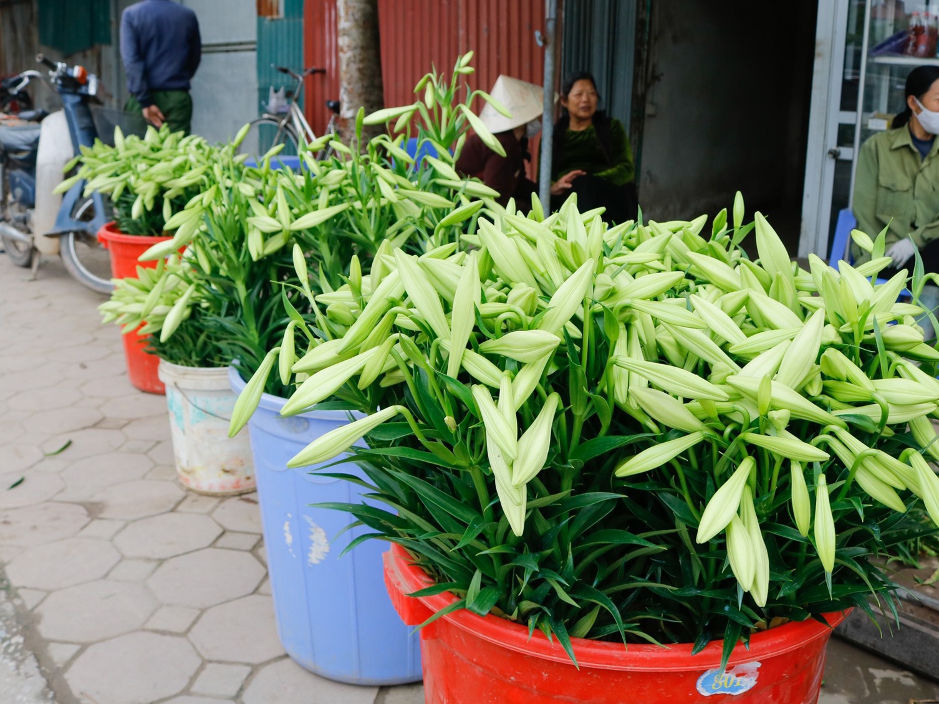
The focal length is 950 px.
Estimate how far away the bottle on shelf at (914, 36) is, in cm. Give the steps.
Opposite edges: (920, 11), (914, 56)
Actual size ≈ 24.3 cm
Apparent size = sqrt((920 - 914)^2 + (56 - 11)^2) = 45 px
Depth = focal length * actual size / apparent size = 950 * 24.3 / 45 = 513.0 cm
